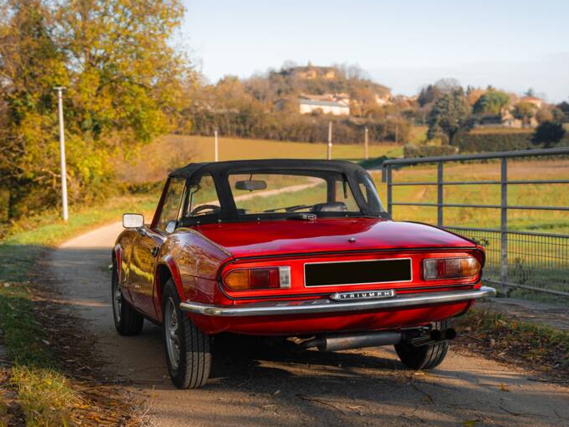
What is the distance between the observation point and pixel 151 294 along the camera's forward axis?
20.4ft

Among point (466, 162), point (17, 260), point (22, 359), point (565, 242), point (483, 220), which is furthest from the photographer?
point (483, 220)

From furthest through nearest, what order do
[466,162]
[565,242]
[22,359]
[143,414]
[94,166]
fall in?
[94,166]
[466,162]
[565,242]
[22,359]
[143,414]

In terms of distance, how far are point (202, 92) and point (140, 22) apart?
5.15 m

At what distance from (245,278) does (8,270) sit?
951cm

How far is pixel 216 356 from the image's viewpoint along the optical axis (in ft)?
21.5

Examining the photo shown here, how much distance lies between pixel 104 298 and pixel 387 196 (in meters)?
4.14

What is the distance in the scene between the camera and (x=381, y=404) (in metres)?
5.01

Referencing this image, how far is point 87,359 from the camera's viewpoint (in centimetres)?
662

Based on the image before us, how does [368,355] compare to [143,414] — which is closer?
[143,414]

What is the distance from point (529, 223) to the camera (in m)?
23.0

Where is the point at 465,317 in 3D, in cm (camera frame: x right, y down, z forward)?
(180, 104, 791)

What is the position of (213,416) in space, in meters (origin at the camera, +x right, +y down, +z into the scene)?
(-0.43, 1.23, 4.85)

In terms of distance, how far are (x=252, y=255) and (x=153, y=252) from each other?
158 centimetres

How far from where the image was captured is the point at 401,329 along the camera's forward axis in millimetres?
5177

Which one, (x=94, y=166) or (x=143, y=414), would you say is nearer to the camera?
(x=143, y=414)

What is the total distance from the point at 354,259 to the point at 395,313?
453 mm

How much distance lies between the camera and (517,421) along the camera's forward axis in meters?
4.64

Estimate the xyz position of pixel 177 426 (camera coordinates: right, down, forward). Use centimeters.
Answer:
(-62, 124, 466)

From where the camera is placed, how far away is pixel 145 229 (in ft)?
23.1

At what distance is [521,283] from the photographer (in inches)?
355

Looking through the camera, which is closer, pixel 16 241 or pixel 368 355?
pixel 368 355

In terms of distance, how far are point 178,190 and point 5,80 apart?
32.9 metres
